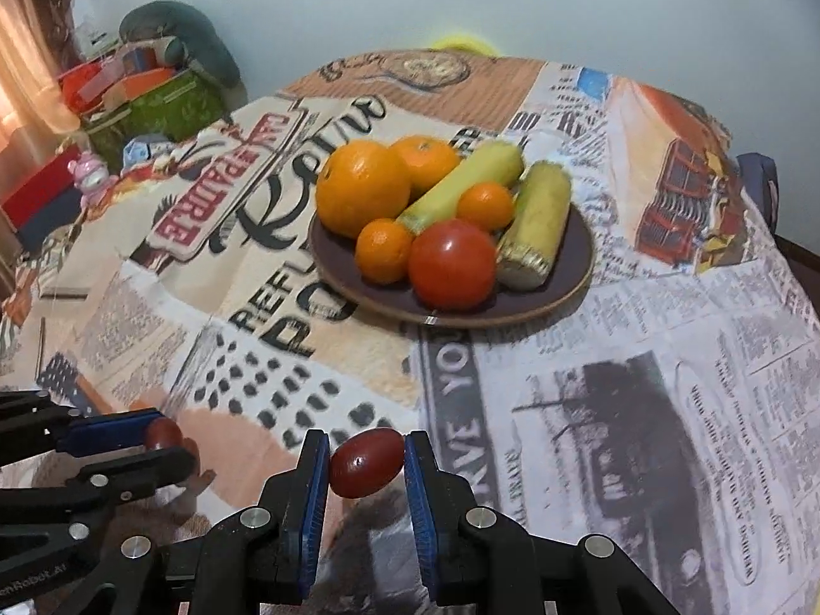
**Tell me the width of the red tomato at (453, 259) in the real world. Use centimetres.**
4.6

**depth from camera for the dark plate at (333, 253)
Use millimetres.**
250

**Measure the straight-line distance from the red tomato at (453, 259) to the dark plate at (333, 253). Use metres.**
0.091

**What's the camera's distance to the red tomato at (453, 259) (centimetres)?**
18.8

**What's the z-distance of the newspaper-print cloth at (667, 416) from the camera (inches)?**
6.2

